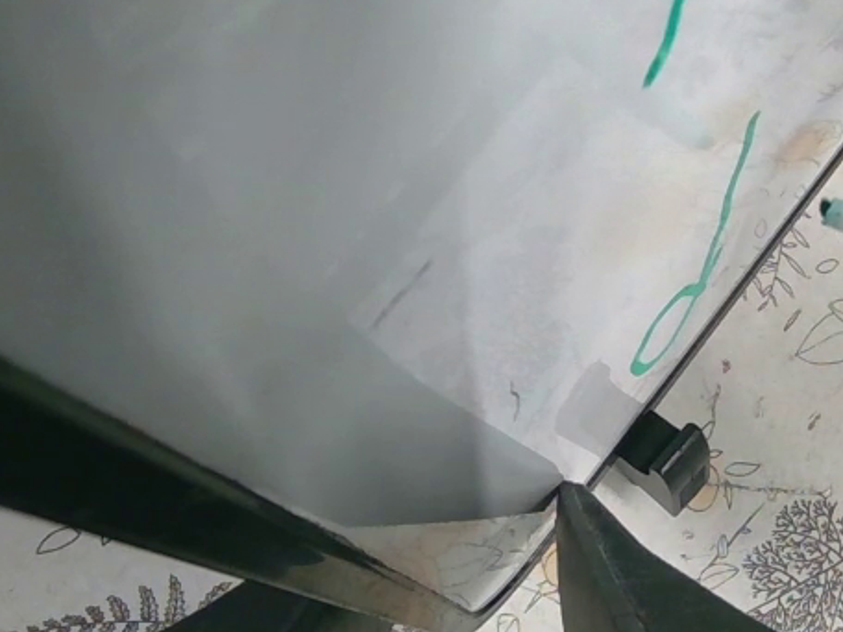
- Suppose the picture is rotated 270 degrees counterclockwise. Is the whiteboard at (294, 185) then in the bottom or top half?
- Top.
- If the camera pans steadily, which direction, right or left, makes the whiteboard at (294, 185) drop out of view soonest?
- Right.
